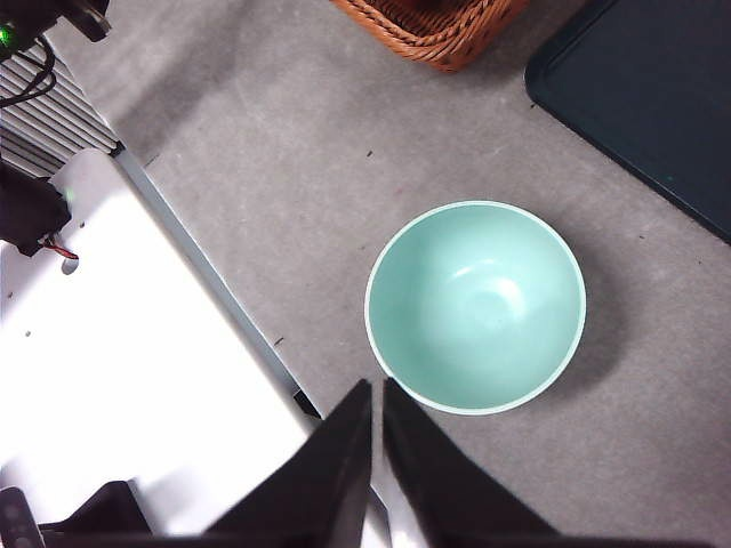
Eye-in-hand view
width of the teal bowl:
11.6 cm.
